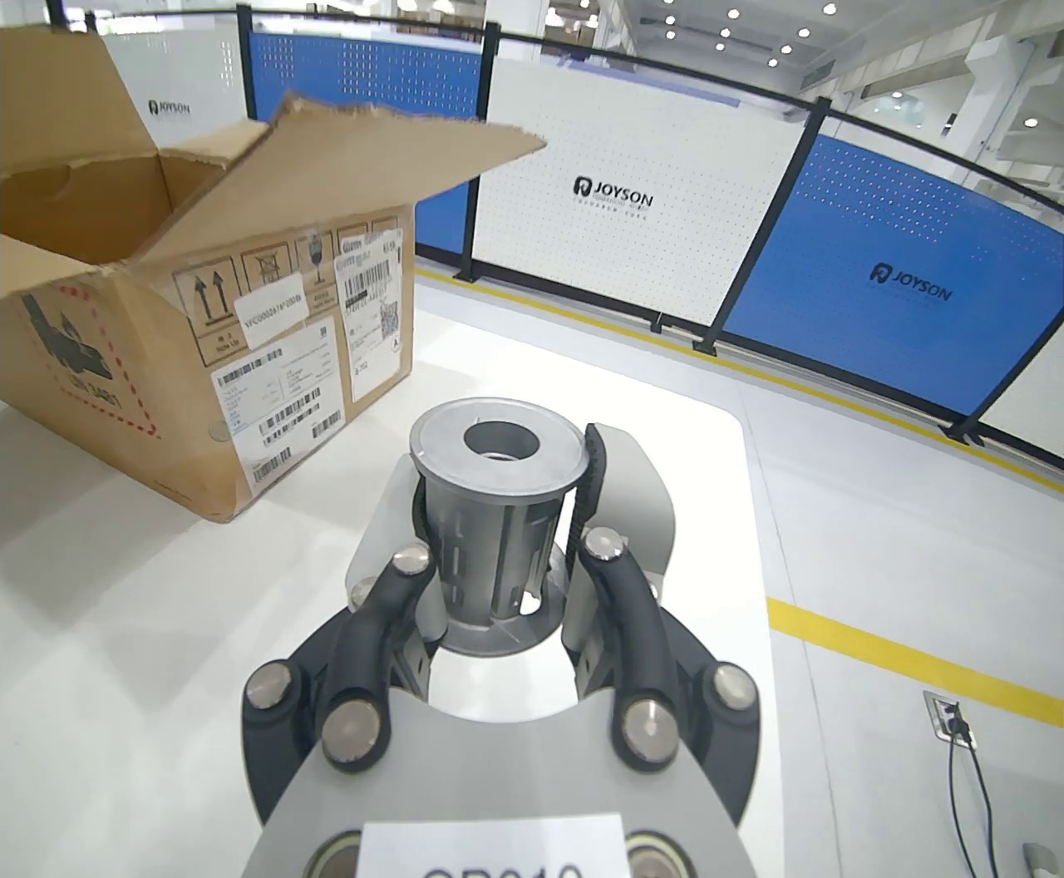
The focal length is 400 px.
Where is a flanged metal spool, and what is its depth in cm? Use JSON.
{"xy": [500, 465], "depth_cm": 9.6}
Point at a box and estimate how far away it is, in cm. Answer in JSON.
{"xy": [179, 330], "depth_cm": 18.3}
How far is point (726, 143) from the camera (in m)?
1.884
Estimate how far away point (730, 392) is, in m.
1.840
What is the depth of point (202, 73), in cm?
217.7
